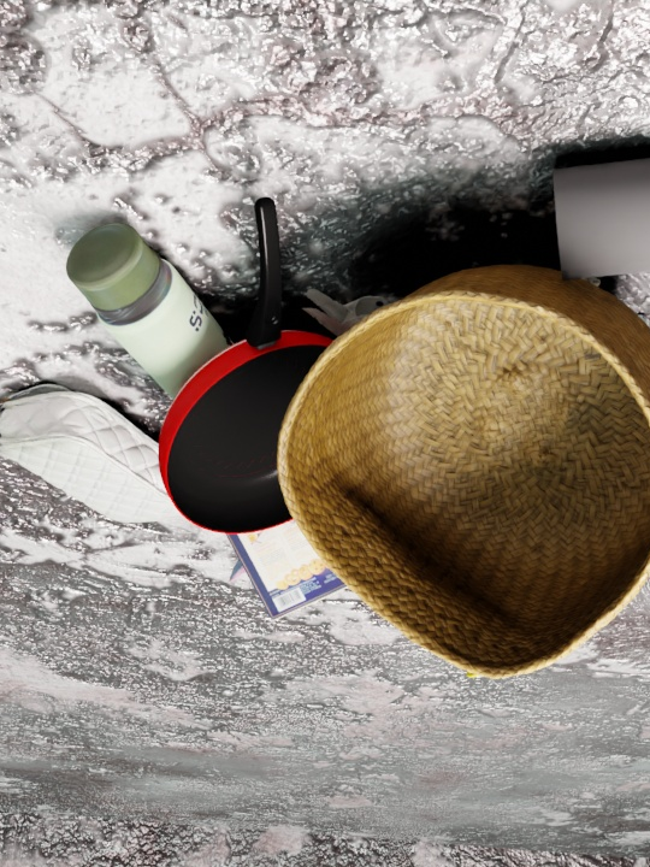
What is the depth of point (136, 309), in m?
0.914
